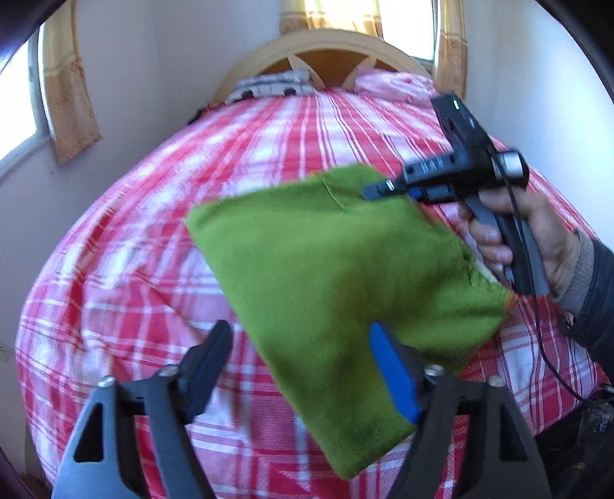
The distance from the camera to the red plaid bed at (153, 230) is 29.0 centimeters.
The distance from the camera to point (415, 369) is 7.0 centimeters.
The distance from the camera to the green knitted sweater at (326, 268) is 16.1 centimeters.
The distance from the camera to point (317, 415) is 11.0 centimeters.
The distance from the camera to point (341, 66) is 128.3 centimeters.
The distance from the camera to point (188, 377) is 6.5 centimeters.
